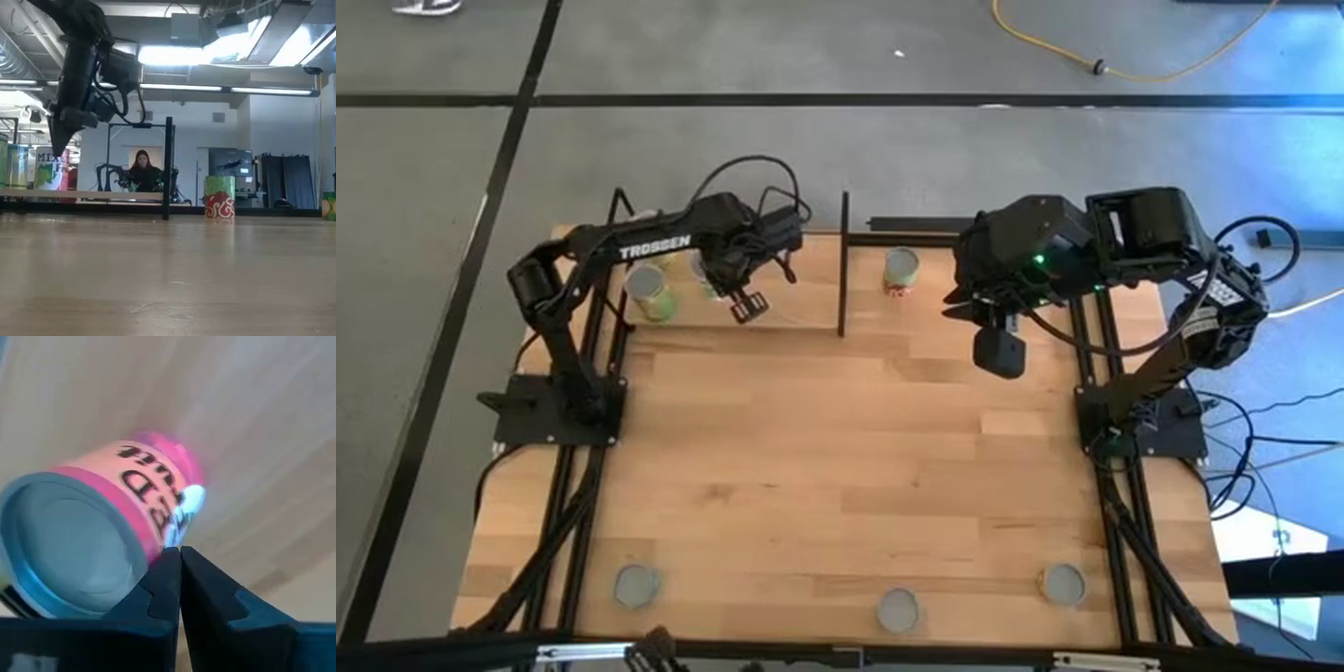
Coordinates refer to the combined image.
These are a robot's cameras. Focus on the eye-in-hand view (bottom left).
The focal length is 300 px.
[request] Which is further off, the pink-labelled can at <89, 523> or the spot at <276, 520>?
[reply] the spot at <276, 520>
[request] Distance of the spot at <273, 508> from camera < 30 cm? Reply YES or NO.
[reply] YES
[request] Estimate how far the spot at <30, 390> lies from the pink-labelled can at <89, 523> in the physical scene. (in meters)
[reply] 0.115 m
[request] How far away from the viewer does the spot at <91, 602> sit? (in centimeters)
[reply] 13.0 cm
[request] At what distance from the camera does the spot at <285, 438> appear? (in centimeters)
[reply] 14.6 cm
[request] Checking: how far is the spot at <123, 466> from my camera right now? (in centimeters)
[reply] 11.9 cm
